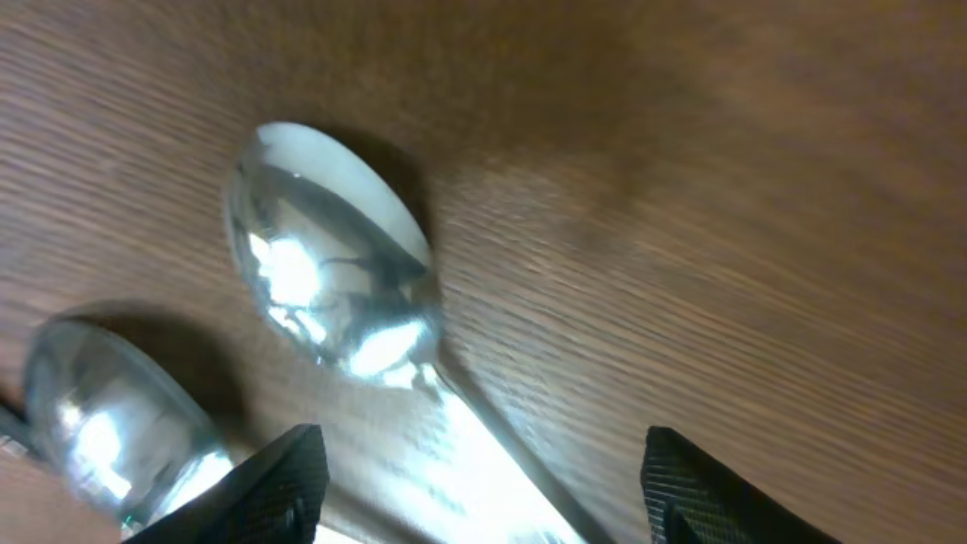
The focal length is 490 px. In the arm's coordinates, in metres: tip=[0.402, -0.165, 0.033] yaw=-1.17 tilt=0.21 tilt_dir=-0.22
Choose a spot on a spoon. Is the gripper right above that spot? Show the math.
Spoon: pixel (330, 248)
Where the gripper would land: (461, 362)
Gap right in the image ≈ -0.029 m
Gap up in the image ≈ 0.035 m
Image right, in the arm's axes = (cos(yaw), sin(yaw)) = (cos(-1.17), sin(-1.17)) = (0.390, -0.921)
Image up, in the arm's axes = (-sin(yaw), cos(yaw)) = (0.921, 0.390)
Move = gap right × image right + gap up × image up = -0.029 × (0.390, -0.921) + 0.035 × (0.921, 0.390) = (0.021, 0.040) m
Goal = tip + move = (0.402, -0.165) + (0.021, 0.040) = (0.423, -0.125) m
Distance to move = √(0.021² + 0.040²) = 0.045 m
Lined up (within 0.02 m)? 0.045 ≥ 0.02, so no
